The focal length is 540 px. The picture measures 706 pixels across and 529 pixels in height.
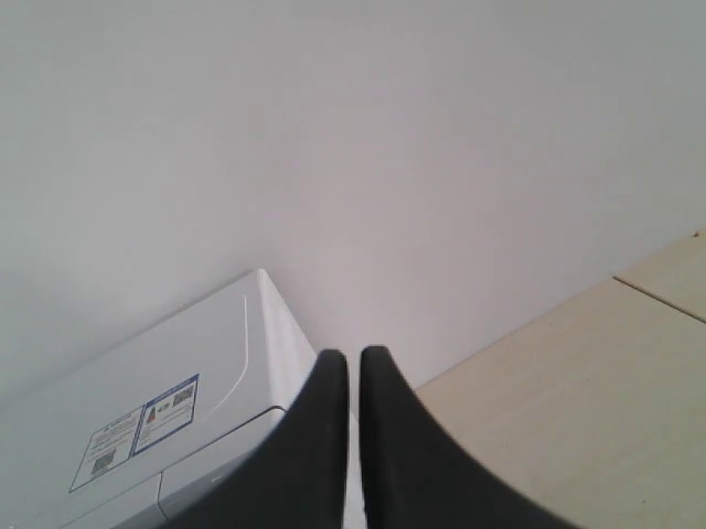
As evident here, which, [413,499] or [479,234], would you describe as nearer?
[413,499]

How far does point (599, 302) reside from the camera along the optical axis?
68.0 centimetres

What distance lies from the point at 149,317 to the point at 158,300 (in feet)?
0.077

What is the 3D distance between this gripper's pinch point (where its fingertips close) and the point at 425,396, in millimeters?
595

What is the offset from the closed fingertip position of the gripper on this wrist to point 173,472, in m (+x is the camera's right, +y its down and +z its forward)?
(-0.106, 0.103, 0.203)

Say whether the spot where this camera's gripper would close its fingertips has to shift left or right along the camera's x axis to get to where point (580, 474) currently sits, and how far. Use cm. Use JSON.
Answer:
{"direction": "right", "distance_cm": 20.2}

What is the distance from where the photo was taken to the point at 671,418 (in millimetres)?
491

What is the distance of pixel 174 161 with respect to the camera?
0.526 m

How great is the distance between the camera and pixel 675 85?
24.38 inches

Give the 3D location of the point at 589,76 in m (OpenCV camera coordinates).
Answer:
(0.257, -0.178, 0.592)

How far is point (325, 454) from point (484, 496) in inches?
0.87

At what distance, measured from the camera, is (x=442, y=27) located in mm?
537

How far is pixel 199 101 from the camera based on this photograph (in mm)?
511

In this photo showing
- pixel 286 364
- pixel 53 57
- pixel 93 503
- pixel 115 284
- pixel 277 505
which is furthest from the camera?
pixel 115 284

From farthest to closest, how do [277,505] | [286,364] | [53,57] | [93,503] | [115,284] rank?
1. [115,284]
2. [53,57]
3. [286,364]
4. [93,503]
5. [277,505]

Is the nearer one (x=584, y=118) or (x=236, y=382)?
(x=236, y=382)

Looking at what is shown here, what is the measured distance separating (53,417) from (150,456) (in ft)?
0.640

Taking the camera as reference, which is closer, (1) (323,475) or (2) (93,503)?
(1) (323,475)

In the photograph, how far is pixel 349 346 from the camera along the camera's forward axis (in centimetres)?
65.3

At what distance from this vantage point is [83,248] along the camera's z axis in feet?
1.771

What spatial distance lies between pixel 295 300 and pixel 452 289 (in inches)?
7.51

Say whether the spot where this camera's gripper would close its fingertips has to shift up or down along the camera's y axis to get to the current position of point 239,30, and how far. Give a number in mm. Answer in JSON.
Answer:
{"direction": "up", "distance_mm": 225}

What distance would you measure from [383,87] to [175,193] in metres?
0.231

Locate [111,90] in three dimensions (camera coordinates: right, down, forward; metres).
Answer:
(-0.214, -0.135, 0.491)

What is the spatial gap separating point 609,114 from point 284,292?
0.416 metres

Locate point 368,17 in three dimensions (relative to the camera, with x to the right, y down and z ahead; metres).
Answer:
(0.017, -0.212, 0.517)

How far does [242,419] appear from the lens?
0.337 meters
